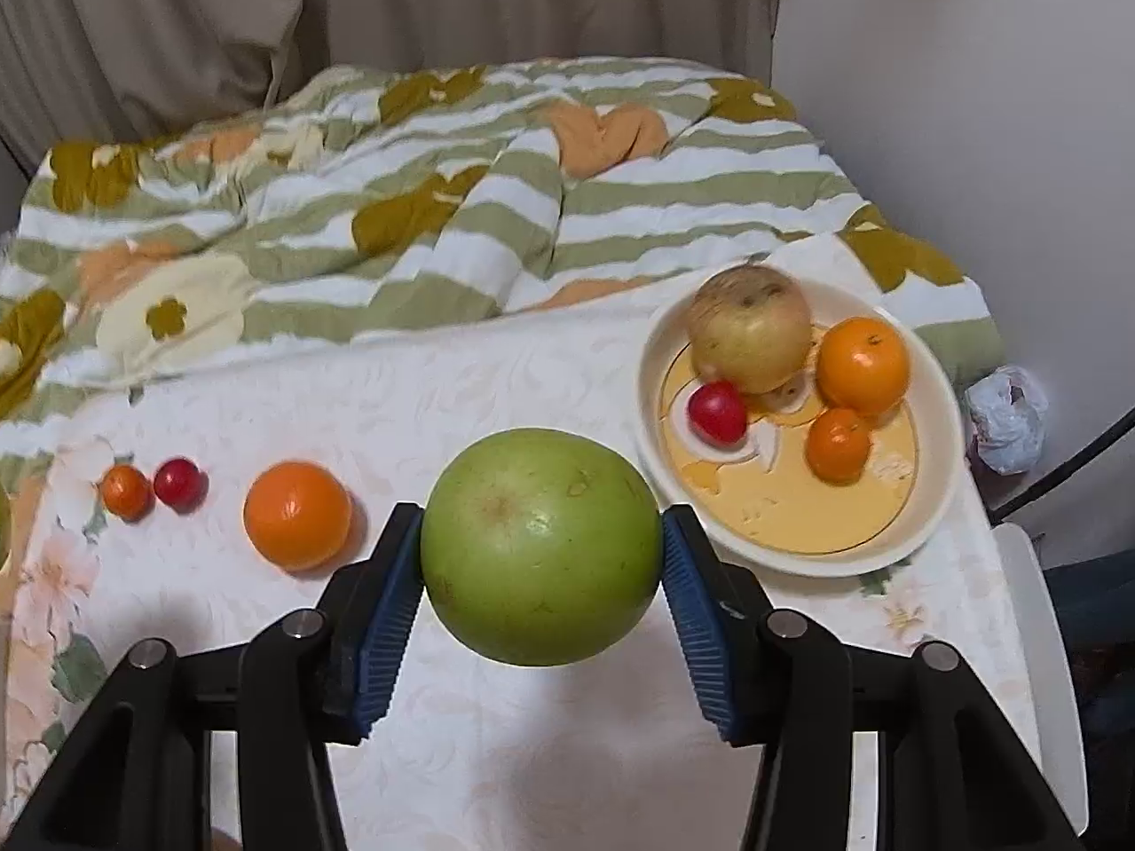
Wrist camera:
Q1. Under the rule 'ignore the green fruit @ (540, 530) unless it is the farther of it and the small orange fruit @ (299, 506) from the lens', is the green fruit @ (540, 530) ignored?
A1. yes

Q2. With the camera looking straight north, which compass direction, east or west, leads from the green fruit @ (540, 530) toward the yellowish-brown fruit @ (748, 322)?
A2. east

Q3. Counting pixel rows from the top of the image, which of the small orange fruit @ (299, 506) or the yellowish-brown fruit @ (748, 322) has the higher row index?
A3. the small orange fruit

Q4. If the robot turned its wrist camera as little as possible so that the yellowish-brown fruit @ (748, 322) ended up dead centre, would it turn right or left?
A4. right

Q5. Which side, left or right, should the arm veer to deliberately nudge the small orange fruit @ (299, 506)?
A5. left

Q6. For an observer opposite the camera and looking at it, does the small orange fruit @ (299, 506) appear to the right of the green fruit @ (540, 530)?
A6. yes

